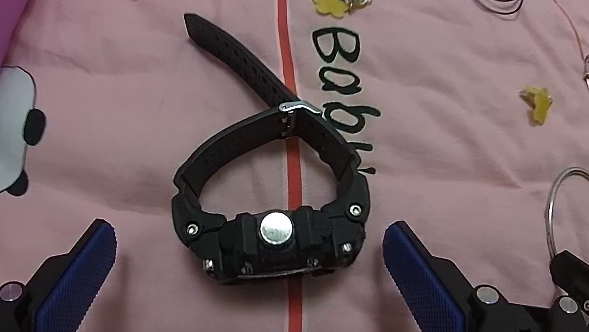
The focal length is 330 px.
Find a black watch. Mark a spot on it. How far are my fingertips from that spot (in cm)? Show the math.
Where the fingertips would meet: at (249, 216), depth ~ 13.1 cm
Black watch: at (305, 240), depth ~ 9.6 cm
Ahead = object depth - fingertip depth = 9.6 - 13.1 = -3.5 cm
Right of the fingertips ~ 1.7 cm
Down from the fingertips ~ -0.1 cm
Distance = sqrt(ahead**2 + right**2 + down**2) = sqrt((-3.5)**2 + 1.7**2 + (-0.1)**2) = 3.9 cm
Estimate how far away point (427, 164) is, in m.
0.136
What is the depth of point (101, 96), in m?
0.156
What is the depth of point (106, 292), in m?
0.118
